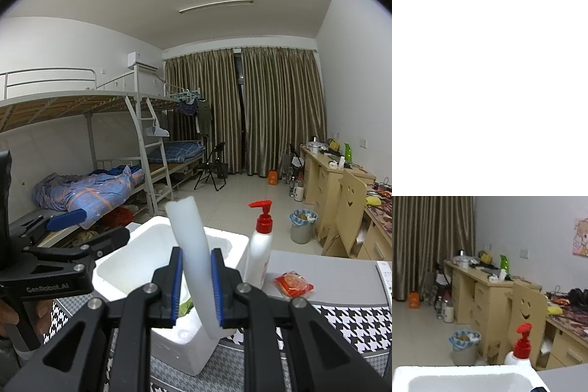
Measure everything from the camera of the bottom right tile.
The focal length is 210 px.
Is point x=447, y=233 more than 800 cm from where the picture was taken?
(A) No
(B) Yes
A
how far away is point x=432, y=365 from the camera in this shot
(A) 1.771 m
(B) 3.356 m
A
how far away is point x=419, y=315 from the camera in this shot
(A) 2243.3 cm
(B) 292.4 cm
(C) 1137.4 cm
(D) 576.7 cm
B
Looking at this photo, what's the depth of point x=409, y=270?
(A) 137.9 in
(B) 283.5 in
A
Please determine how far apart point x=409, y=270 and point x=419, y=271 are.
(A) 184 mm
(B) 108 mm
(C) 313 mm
A
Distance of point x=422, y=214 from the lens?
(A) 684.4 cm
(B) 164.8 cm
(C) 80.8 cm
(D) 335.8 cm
D
